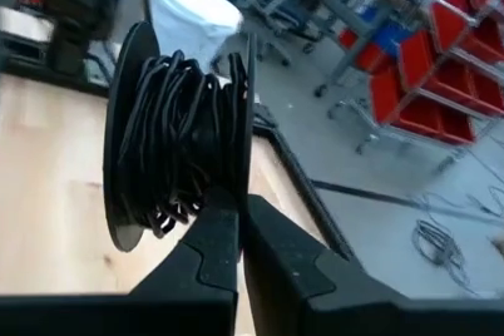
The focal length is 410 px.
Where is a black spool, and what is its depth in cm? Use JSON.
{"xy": [178, 117], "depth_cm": 11.9}
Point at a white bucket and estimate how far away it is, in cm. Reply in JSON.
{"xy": [197, 19], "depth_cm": 163.6}
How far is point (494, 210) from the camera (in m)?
3.477
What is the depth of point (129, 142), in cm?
11.6
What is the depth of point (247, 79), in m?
0.119
